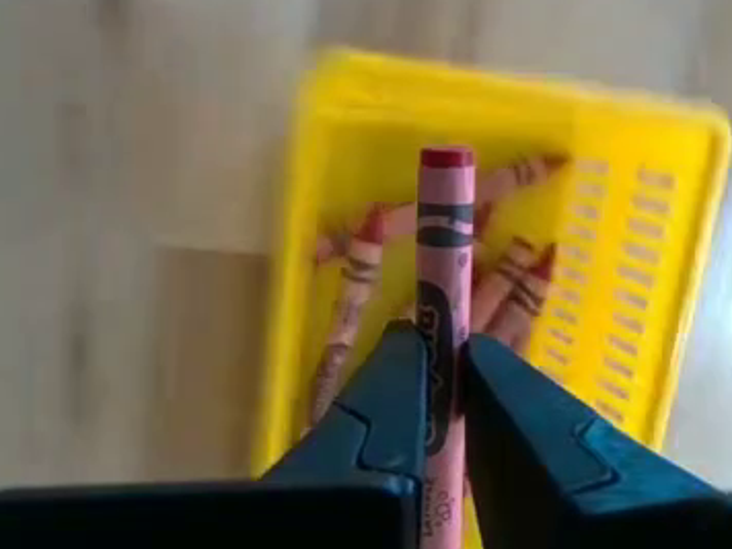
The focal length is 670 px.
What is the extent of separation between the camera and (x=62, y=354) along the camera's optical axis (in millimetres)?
192

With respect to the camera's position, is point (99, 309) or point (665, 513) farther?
point (99, 309)

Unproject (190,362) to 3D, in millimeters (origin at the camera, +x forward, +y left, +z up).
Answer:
(204, 53, -26)

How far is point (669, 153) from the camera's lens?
0.18m

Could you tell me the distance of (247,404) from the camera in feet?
0.70

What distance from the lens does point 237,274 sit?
200 millimetres

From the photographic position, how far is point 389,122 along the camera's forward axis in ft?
0.65

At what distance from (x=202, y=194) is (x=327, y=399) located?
73mm

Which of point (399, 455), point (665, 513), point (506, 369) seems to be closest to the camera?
point (665, 513)

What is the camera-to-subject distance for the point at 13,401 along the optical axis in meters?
0.19

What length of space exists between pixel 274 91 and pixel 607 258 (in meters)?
0.11

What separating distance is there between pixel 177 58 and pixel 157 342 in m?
0.08

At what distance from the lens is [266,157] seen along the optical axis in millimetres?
193

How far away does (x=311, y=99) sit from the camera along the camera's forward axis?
5.30 inches

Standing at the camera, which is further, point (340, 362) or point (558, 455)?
point (340, 362)

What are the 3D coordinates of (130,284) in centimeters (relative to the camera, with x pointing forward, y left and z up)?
(19.2, 6.7, -0.3)

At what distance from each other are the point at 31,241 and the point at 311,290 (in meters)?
0.08
